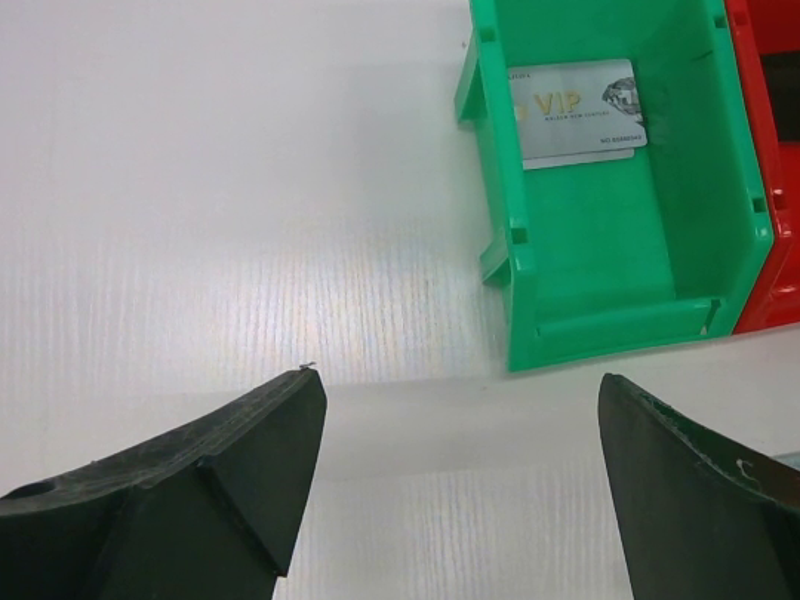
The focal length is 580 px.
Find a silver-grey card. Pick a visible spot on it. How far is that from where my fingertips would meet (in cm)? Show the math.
Where the fingertips would meet: at (458, 379), depth: about 15.0 cm
Silver-grey card: at (577, 111), depth: about 32.9 cm
Ahead = object depth - fingertip depth = 32.9 - 15.0 = 17.9 cm
Right of the fingertips: about 6.2 cm
Down from the fingertips: about -13.3 cm
Distance = sqrt(ahead^2 + right^2 + down^2) = sqrt(17.9^2 + 6.2^2 + (-13.3)^2) = 23.1 cm
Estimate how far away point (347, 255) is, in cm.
30.6
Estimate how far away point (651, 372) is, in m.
0.33
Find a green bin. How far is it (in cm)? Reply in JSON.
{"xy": [618, 274], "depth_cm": 32.6}
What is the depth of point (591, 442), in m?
0.32
